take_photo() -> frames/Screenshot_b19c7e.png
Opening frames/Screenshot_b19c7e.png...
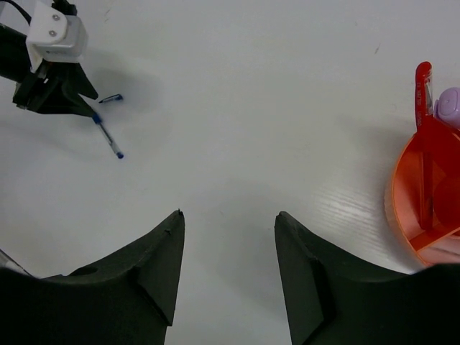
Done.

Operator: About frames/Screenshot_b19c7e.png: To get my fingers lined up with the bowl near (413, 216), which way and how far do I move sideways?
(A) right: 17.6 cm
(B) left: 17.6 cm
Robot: A
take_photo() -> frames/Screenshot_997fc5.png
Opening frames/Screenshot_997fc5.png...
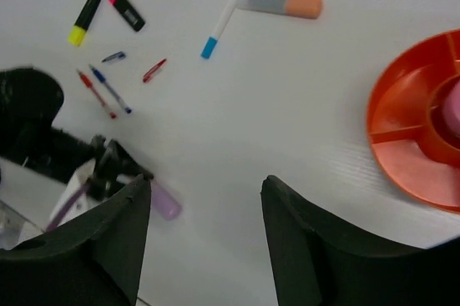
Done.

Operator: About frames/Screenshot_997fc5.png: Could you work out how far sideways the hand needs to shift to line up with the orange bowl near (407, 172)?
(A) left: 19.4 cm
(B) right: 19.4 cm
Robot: B
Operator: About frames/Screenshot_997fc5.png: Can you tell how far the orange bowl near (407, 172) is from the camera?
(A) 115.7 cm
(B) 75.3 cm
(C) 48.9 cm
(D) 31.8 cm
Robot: D
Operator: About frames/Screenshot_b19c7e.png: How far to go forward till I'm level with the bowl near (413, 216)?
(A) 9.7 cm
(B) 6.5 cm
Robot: B
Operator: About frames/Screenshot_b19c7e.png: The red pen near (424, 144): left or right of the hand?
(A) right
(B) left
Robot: A
